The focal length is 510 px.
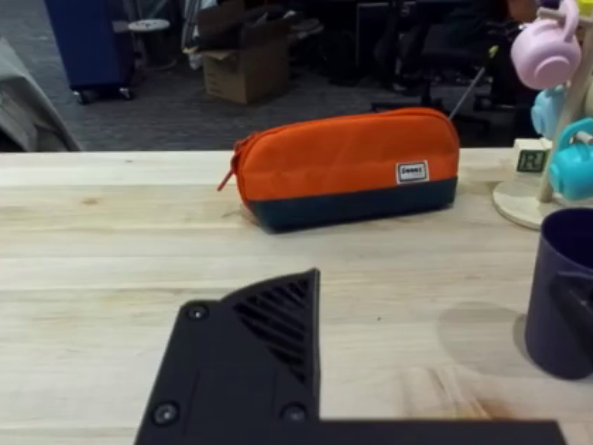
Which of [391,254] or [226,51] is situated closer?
[391,254]

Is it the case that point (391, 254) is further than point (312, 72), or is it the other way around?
point (312, 72)

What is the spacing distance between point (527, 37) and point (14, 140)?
1.109 metres

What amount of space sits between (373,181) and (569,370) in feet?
0.811

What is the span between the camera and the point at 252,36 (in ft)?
10.354

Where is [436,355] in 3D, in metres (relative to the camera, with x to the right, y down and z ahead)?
(0.106, 0.100, 0.379)

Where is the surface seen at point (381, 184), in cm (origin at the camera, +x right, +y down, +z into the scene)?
(8.7, -3.8, 51.5)

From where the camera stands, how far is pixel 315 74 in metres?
3.947

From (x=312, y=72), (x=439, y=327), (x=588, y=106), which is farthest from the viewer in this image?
(x=312, y=72)

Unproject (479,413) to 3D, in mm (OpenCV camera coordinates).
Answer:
(123, 128, 336)

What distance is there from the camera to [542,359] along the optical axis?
1.171 ft

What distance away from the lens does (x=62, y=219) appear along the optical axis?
55.5cm

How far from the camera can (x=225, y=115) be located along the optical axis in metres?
3.346

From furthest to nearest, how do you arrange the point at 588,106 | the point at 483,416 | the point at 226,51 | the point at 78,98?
the point at 78,98, the point at 226,51, the point at 588,106, the point at 483,416

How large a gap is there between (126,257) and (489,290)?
334 millimetres

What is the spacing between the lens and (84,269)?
484 millimetres

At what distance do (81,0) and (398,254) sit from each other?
11.797 feet

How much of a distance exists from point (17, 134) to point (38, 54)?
3.799 meters

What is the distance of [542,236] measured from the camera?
323mm

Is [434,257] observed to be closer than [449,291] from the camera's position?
No

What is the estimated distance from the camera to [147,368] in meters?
0.382

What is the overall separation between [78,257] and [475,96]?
9.981ft

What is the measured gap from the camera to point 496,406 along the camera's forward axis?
340 millimetres
